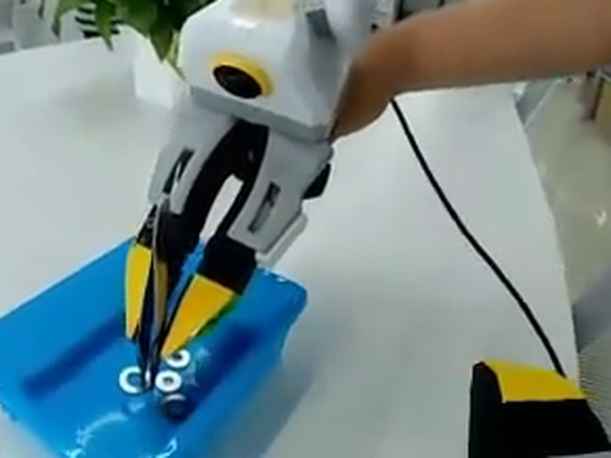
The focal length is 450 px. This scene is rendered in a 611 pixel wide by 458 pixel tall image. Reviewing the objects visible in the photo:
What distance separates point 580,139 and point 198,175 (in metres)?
5.184

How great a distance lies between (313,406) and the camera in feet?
0.860

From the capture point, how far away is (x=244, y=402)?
25.3cm

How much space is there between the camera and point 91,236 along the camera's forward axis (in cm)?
35.6

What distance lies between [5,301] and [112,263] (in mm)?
97

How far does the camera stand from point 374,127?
2.447ft

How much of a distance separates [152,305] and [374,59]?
181 millimetres

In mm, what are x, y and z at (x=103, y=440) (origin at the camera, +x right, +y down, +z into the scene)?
(-103, 119, 205)

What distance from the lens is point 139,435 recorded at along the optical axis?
0.703ft

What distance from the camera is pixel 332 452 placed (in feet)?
0.771

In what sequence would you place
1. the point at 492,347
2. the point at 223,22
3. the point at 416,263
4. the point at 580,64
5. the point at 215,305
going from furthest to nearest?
the point at 416,263, the point at 492,347, the point at 580,64, the point at 215,305, the point at 223,22

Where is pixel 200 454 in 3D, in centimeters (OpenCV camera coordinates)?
(-5.1, 12.4, 21.4)

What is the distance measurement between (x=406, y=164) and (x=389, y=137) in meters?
0.113

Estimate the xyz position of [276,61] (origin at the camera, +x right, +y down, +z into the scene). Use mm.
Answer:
(-10, -64, 163)

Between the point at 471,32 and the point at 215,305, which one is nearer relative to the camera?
the point at 215,305

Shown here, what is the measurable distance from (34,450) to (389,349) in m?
0.242

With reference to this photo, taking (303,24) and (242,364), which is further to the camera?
(242,364)

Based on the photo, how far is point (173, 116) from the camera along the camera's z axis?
0.634 meters

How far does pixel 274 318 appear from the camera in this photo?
0.940 feet

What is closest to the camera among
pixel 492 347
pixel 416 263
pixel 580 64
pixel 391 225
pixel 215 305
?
pixel 215 305

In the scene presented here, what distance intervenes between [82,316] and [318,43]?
21.2cm

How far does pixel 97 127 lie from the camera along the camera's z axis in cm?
55.5
